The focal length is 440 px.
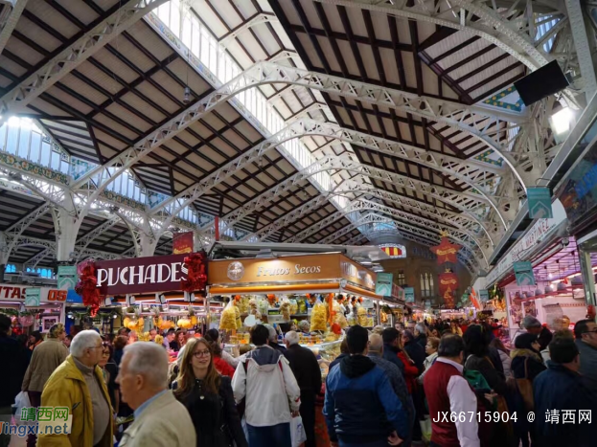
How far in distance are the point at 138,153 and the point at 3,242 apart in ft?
37.4

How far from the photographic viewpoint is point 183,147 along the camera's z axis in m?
17.8

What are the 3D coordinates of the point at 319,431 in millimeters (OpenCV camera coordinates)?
(255, 2514, 5279)

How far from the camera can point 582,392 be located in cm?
277

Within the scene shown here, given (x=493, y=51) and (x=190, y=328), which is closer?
(x=493, y=51)

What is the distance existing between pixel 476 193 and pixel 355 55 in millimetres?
9948

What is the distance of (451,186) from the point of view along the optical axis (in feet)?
61.5

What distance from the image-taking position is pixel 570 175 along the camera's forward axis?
6.20 metres

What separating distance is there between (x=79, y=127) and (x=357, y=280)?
1165 cm

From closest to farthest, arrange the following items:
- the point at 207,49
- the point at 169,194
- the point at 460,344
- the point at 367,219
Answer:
the point at 460,344
the point at 207,49
the point at 169,194
the point at 367,219

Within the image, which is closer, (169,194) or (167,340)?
(167,340)

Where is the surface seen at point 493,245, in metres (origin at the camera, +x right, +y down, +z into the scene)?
(8.88, 1.01, 19.99)

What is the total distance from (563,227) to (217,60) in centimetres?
1220

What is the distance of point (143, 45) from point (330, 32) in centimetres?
540

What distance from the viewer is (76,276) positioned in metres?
14.2

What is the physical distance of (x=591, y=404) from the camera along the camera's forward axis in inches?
108

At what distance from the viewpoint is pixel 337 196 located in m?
30.7

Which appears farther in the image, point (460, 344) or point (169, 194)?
point (169, 194)

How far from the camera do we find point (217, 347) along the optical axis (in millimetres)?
4583

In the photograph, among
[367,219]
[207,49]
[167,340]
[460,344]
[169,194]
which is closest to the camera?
[460,344]

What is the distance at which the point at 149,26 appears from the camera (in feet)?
38.5

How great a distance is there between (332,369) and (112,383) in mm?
2730

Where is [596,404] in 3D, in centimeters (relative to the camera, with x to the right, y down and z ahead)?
(188, 114, 277)
